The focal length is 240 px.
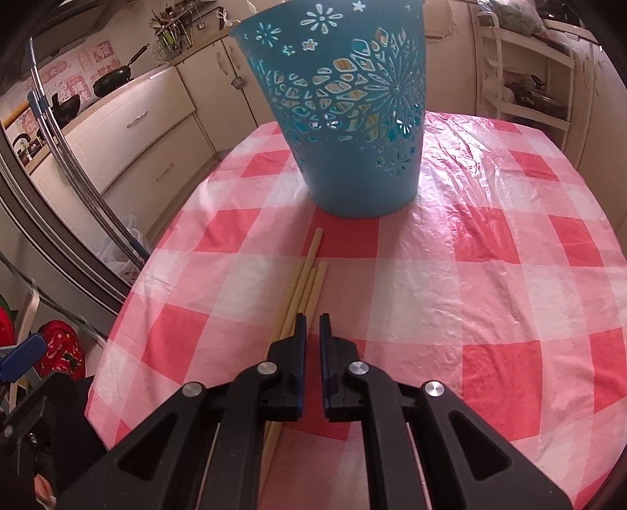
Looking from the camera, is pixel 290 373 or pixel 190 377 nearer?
pixel 290 373

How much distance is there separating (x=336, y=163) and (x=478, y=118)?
11.70 inches

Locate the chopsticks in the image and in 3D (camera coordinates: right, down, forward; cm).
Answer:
(303, 286), at (-0.6, 1.6, 15.9)

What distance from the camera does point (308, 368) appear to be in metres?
0.123

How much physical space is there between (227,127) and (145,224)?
71.1 cm

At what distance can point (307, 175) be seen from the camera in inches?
6.92

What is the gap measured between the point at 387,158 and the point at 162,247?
9.40 inches

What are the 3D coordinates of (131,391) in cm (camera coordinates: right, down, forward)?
(-14.5, 10.3, 13.0)

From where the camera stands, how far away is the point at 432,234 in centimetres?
15.8

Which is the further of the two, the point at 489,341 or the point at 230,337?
the point at 230,337

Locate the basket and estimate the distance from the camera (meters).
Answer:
[352,114], 0.111 meters

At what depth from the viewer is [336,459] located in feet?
0.291

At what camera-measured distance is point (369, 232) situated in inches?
6.85

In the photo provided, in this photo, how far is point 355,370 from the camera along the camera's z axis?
0.077 m

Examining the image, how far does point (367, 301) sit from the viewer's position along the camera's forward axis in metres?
0.141

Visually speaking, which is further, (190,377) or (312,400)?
(190,377)

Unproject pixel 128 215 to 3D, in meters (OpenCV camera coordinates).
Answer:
(-0.780, -0.197, 0.783)

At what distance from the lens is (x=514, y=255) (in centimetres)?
12.7

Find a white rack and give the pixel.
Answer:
(521, 70)

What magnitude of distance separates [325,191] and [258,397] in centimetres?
14.7
